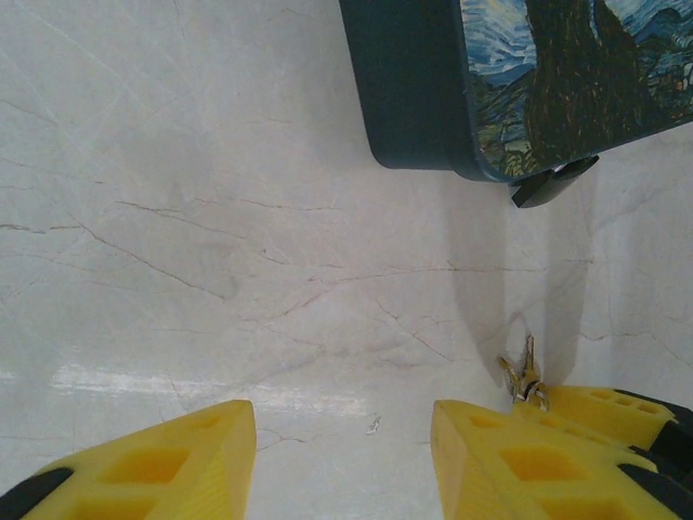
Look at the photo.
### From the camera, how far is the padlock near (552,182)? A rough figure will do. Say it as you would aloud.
one hundred ninety-four millimetres

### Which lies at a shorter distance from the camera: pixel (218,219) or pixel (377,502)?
pixel (218,219)

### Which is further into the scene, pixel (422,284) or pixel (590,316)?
pixel (590,316)

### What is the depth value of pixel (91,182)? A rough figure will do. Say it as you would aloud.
one hundred fifty-three millimetres

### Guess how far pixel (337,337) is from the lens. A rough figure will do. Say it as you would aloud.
two hundred two millimetres

